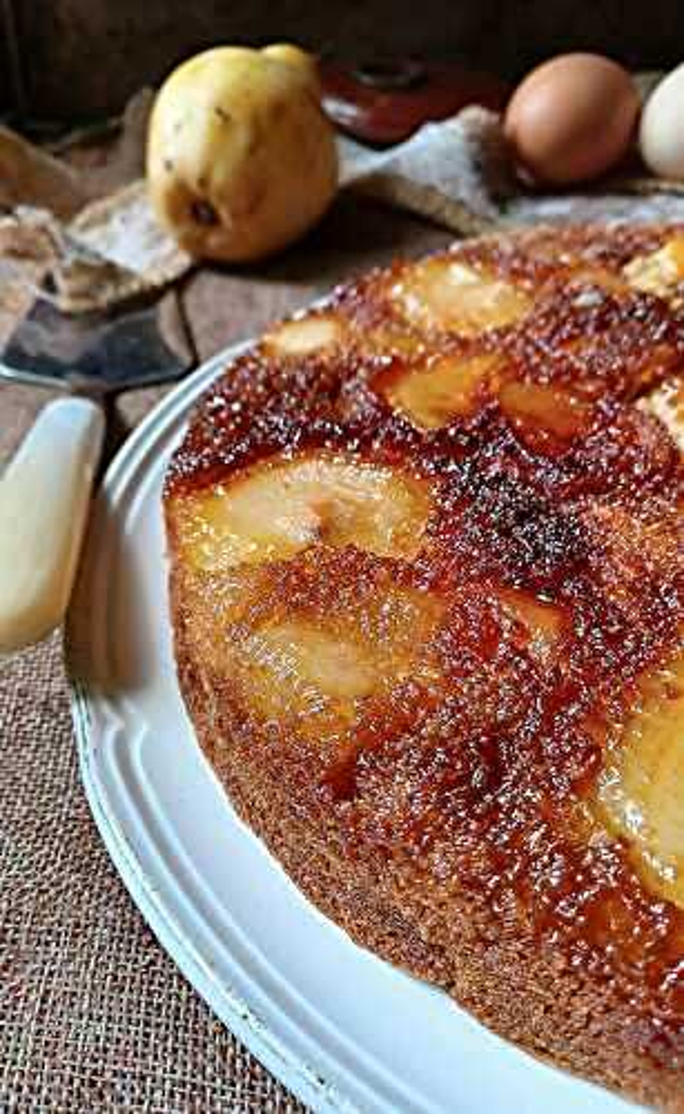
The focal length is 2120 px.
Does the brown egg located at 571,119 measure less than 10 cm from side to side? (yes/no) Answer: Yes
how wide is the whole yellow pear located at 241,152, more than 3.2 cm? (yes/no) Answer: Yes
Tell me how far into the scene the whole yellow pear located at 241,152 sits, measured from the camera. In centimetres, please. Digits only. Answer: 73.9
